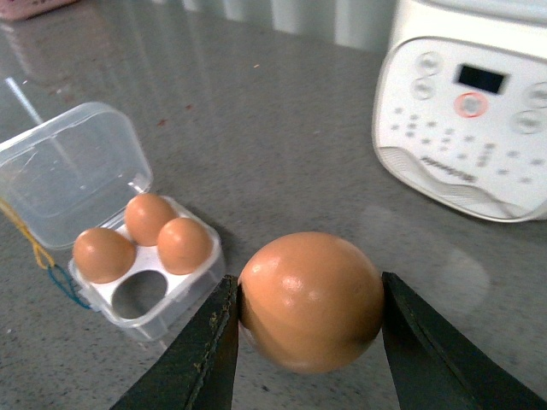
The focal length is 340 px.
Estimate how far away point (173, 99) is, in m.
0.54
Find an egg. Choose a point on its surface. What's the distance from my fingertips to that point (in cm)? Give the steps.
Where the fingertips would meet: at (300, 285), depth ≈ 10.0 cm
Egg: at (312, 311), depth ≈ 8.5 cm
Forward = object depth - fingertip depth = 8.5 - 10.0 = -1.5 cm
Right of the fingertips ≈ 0.2 cm
Down from the fingertips ≈ 0.3 cm
Distance = √(forward² + right² + down²) = √((-1.5)² + 0.2² + 0.3²) = 1.5 cm
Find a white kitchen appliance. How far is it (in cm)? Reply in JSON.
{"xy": [460, 130], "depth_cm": 24.6}
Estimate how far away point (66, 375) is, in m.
0.25
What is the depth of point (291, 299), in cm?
8.7
